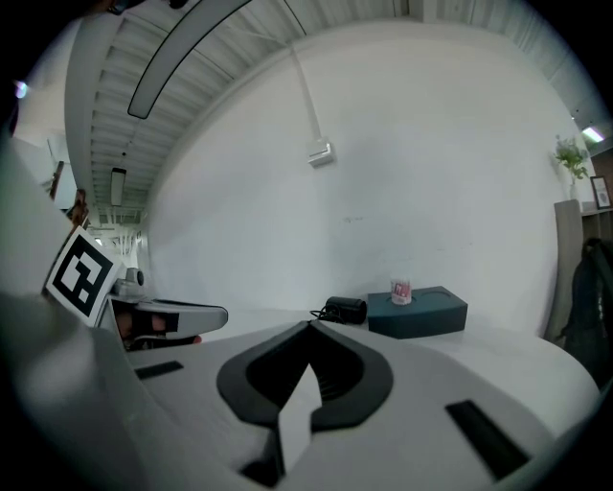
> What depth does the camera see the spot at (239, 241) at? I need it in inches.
25.7 in or so.
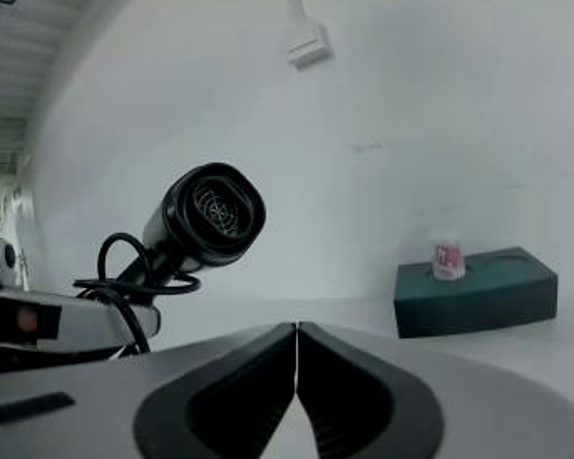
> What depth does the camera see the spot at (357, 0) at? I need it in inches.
15.6 in or so.
